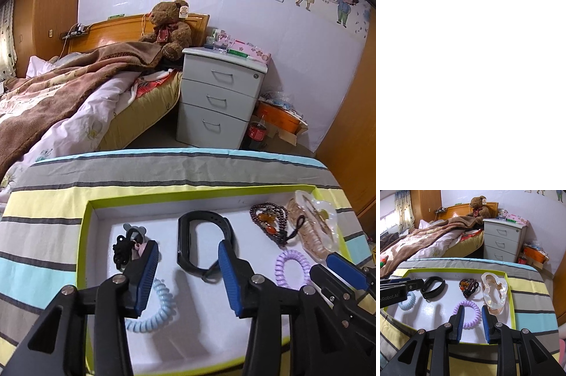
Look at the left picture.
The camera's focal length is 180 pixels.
viewer distance to the cola bottle at column 258, row 133	932 millimeters.
extra depth of the spot at pixel column 58, row 94 over the black wristband at column 187, row 231	376 millimeters.
real distance the cola bottle at column 258, row 133 to the black wristband at column 187, row 231	946 millimeters.
distance camera to the orange box at column 280, row 115	926 millimeters.
deeper object, the spot at pixel column 197, row 252 vs the striped cloth table at column 161, row 170	The striped cloth table at column 161, row 170.
depth reading for the spot at pixel column 254, row 115	953 millimeters.
the orange box at column 280, row 115 / the striped cloth table at column 161, row 170 distance	1018 millimeters.
